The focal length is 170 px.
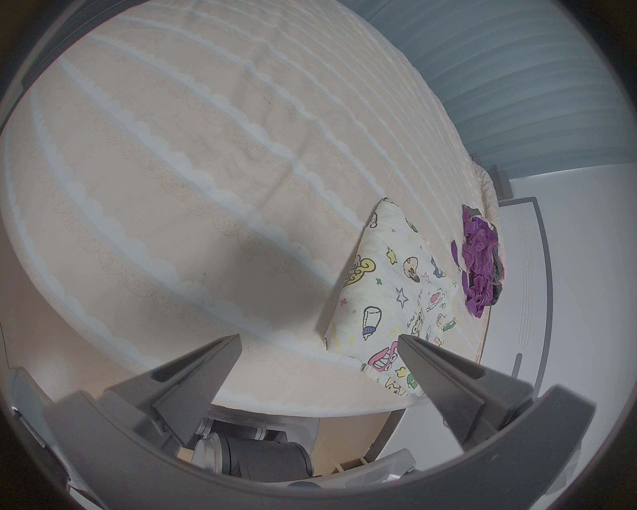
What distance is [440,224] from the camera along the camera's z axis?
0.359 metres

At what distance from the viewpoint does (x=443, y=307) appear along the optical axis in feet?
0.933

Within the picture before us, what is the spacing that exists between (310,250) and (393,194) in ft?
0.599

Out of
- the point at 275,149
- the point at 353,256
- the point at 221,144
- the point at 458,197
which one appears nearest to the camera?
the point at 221,144

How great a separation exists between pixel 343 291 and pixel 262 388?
0.412 feet

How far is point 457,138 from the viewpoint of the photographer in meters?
0.688

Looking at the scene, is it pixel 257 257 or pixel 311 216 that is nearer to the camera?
pixel 257 257

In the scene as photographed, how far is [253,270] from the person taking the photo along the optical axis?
0.460 ft

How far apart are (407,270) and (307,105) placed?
25.5 cm

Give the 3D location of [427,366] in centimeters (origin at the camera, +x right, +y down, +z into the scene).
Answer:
(4.9, 5.0, 6.1)

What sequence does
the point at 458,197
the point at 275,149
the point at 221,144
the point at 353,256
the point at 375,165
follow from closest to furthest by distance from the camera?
the point at 221,144
the point at 275,149
the point at 353,256
the point at 375,165
the point at 458,197

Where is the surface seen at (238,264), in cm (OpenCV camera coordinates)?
(-6.5, 0.7, 13.4)

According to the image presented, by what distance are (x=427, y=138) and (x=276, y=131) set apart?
0.483m

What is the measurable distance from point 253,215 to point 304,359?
5.82 inches

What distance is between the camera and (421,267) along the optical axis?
0.238 m

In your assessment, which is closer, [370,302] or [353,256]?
[370,302]

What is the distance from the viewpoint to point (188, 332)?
10.9cm

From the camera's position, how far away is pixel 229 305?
5.01 inches

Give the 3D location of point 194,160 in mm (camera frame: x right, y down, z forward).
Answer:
(-107, -82, 117)

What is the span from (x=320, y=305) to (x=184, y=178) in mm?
172

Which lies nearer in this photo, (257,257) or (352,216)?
(257,257)

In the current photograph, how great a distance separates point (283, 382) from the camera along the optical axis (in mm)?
146

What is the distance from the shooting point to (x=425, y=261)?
0.239 meters
